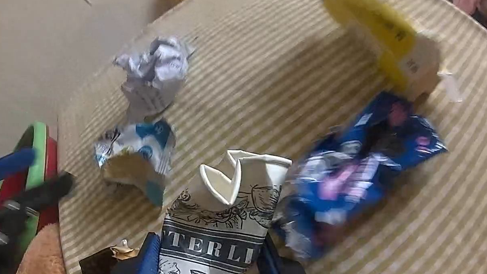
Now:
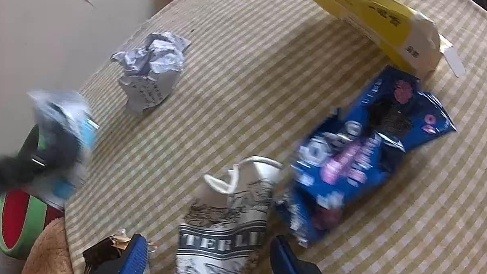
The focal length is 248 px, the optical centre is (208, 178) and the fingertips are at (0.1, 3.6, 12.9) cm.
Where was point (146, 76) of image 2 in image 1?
[150, 82]
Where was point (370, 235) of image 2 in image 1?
[374, 249]
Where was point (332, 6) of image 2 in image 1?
[343, 17]
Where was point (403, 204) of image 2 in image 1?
[406, 219]
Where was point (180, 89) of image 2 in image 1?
[183, 97]
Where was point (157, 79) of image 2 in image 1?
[162, 86]
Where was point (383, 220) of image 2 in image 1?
[387, 234]
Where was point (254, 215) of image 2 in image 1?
[256, 228]
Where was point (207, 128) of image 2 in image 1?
[212, 139]
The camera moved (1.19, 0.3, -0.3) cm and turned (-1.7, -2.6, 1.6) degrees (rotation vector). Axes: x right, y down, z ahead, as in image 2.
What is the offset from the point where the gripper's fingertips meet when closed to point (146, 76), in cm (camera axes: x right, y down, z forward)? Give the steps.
Same point in image 1: (150, 82)
Lens distortion: too large to triangulate
Depth by eye: about 20.2 cm
Right of the camera: about -5.5 cm
Down from the camera: about -9.1 cm
From the fingertips = (right, down, depth) - fingertips = (-5.5, -9.1, 20.2) - (0.1, 3.6, 12.9) = (-5.6, -12.7, 7.3) cm
Between the fingers? no
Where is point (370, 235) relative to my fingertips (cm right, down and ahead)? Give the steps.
Same point in image 1: (374, 249)
Lens distortion: too large to triangulate
Depth by eye: about 11.5 cm
Right of the camera: about 9.1 cm
Down from the camera: about 3.2 cm
From the fingertips = (right, down, depth) - fingertips = (9.1, 3.2, 11.5) - (0.1, 3.6, 12.9) = (9.0, -0.4, -1.4) cm
Between the fingers? no
